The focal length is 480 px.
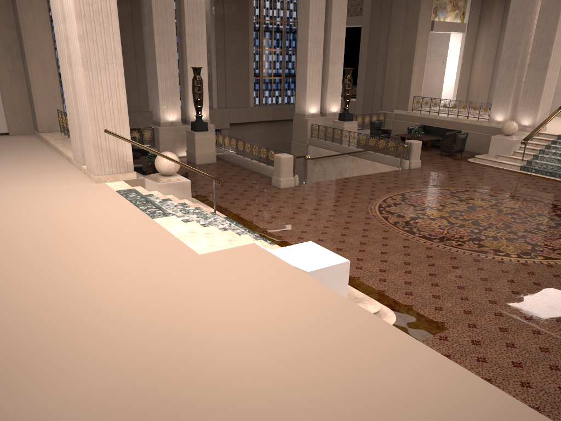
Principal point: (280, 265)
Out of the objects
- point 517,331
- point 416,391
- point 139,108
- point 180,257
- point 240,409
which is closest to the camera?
point 240,409

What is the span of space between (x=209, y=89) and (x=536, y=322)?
20.6 metres

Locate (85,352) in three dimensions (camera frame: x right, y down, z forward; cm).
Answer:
(-155, 69, 385)

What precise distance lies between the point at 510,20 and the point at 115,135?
14.4 meters

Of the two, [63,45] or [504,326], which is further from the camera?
[63,45]

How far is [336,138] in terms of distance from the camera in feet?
59.5

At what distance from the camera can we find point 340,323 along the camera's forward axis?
4350mm

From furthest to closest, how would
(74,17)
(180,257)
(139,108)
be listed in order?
(139,108) > (74,17) > (180,257)

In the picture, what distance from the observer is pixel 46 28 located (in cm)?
1233

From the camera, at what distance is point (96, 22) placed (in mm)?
7881

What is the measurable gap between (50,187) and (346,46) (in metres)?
23.2

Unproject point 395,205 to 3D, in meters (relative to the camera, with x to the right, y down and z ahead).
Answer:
(2.71, -1.42, 11.32)

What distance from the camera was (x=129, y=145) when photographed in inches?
348

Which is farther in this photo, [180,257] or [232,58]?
[232,58]

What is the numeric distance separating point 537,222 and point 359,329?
25.9 feet

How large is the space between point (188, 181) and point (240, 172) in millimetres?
4534

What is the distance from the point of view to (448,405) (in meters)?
3.34

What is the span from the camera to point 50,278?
16.6 ft

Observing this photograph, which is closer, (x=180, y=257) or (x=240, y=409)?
(x=240, y=409)

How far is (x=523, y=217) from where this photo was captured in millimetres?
10621

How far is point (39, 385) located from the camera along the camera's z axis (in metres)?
3.46

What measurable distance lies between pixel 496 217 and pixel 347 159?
730cm

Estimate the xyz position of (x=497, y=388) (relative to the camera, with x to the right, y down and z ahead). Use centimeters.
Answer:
(159, 90, 353)
